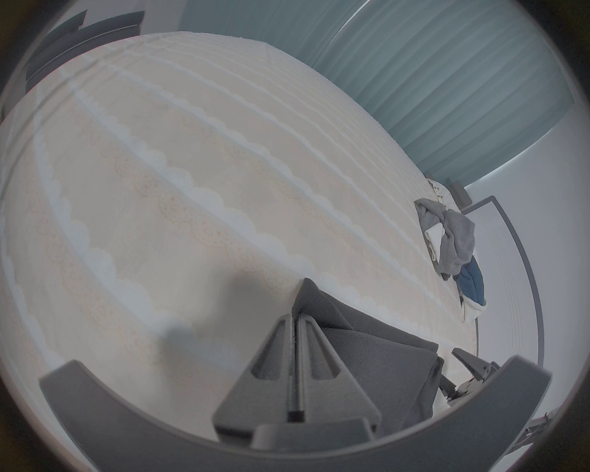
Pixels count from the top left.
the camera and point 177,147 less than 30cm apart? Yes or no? Yes.
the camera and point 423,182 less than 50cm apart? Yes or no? No.
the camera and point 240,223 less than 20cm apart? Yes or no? Yes.
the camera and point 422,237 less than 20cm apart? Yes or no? No.
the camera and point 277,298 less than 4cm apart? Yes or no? No.
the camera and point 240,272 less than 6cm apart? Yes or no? No.
